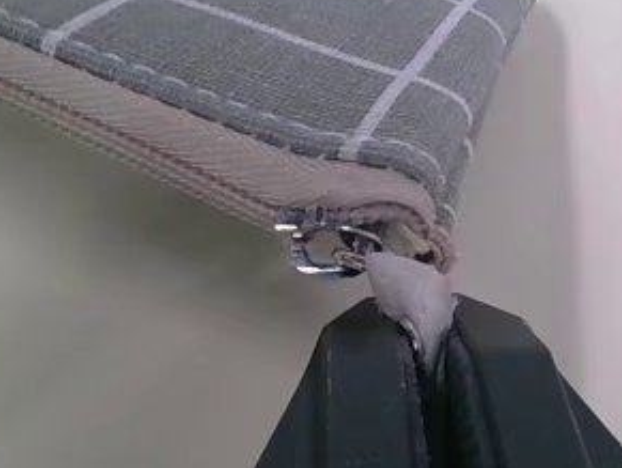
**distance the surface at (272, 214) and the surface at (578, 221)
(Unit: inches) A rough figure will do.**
I'd say 3 inches.

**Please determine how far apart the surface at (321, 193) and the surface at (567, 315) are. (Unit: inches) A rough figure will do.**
Roughly 3 inches in a straight line.

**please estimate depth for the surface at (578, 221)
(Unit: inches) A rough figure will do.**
Estimated at 6 inches.

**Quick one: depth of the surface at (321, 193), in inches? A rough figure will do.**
Its depth is about 3 inches.

